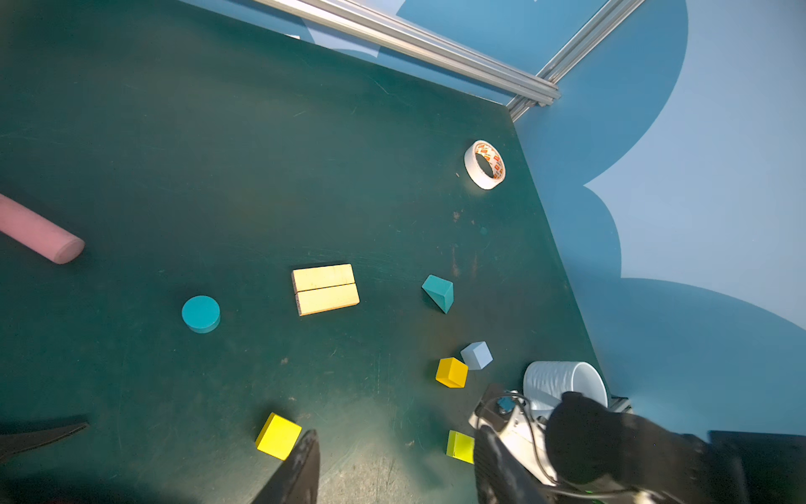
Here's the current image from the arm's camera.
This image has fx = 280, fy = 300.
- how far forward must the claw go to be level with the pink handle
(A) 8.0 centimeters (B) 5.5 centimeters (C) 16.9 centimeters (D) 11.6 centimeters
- C
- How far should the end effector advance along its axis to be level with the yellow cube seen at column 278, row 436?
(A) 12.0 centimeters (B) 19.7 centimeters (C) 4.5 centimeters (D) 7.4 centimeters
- A
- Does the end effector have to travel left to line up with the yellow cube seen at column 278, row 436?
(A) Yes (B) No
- A
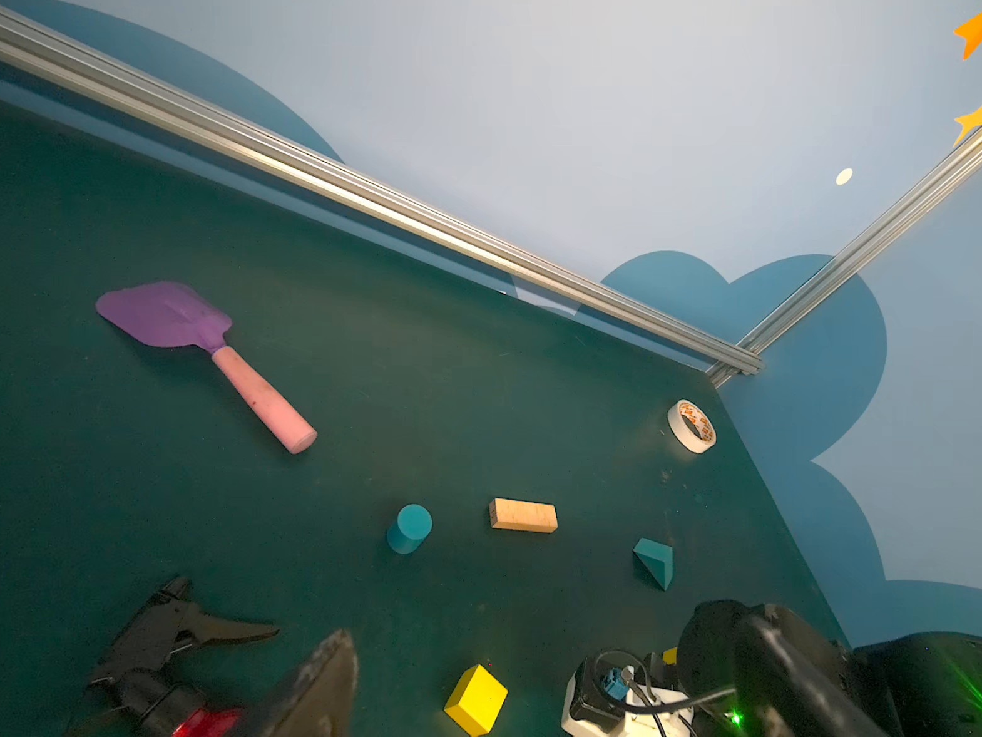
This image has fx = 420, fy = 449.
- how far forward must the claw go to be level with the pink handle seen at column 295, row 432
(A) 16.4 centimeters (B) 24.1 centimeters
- B
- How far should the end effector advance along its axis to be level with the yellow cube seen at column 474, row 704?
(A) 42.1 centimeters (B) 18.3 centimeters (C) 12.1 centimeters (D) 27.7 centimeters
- C
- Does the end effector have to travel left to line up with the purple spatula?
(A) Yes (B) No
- A
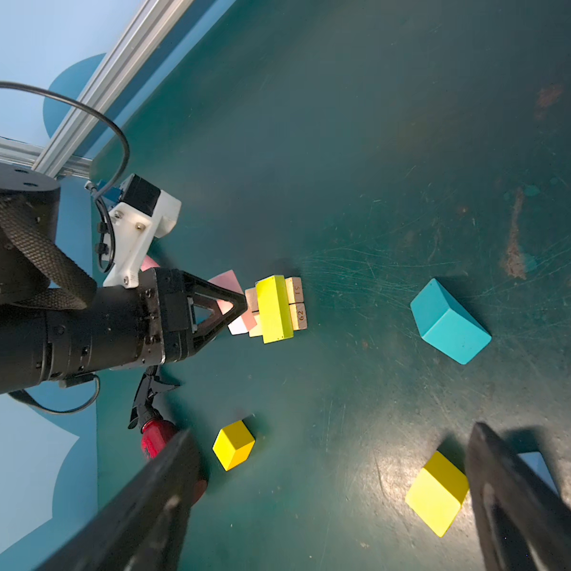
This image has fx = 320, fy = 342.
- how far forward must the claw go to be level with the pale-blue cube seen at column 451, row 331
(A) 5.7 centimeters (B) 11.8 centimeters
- B
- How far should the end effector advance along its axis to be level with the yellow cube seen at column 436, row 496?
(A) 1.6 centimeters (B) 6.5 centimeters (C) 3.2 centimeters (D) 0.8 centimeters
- B
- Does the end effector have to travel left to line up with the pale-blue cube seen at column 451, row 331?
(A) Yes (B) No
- B
